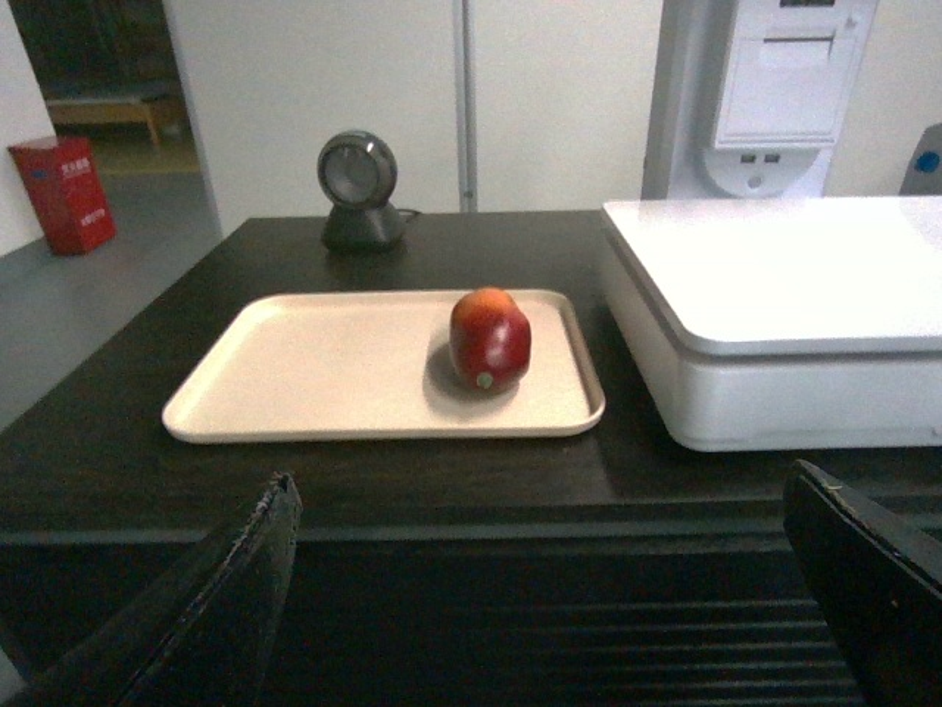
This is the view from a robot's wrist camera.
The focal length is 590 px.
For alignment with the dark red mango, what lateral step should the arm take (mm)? 6 mm left.
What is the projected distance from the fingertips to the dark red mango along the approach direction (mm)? Around 284 mm.
